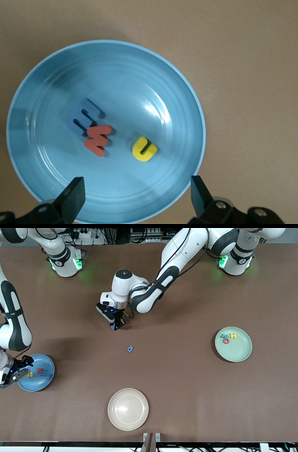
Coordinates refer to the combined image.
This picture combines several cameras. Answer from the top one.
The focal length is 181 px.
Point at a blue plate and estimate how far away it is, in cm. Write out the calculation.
Pixel: (181, 93)
Edges: (6, 132), (205, 132)
Apparent size = 205 - 6 = 199 px
True size ≈ 19.3 cm
Distance from the camera = focal length * true size / apparent size = 181 * 19.3 / 199 = 17.6 cm
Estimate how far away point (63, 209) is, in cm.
11.3
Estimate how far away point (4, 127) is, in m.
0.193
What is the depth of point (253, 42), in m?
0.197
